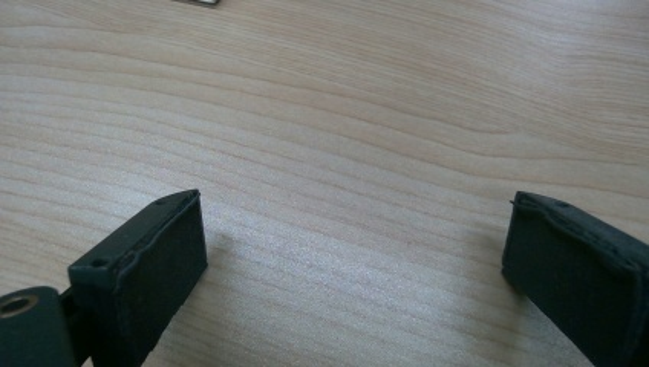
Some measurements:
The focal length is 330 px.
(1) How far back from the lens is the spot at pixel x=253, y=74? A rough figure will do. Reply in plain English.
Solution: I'd say 134 mm.
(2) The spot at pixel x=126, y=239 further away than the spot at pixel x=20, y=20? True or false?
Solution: false
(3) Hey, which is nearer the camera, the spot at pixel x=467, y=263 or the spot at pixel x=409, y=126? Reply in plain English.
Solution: The spot at pixel x=467, y=263 sits closer.
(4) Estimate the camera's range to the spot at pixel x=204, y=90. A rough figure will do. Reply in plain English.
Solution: It's about 130 mm away.
